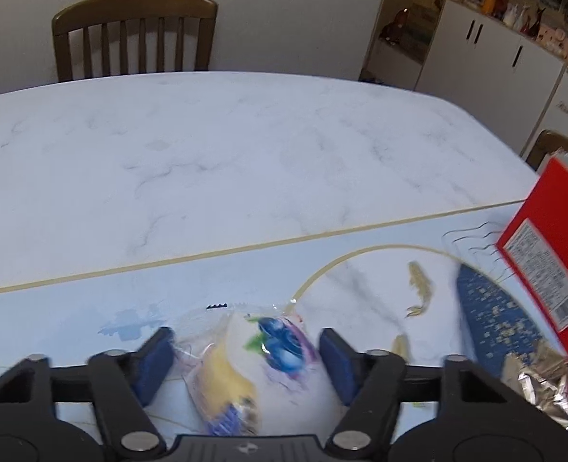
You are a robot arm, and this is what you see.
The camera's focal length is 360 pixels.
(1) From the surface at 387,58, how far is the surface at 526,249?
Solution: About 289.6cm
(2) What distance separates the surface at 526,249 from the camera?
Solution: About 27.3cm
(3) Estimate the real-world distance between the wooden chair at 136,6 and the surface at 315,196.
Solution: About 82.9cm
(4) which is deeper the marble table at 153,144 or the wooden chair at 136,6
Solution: The wooden chair
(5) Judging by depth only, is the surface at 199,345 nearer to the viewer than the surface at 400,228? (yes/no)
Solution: Yes
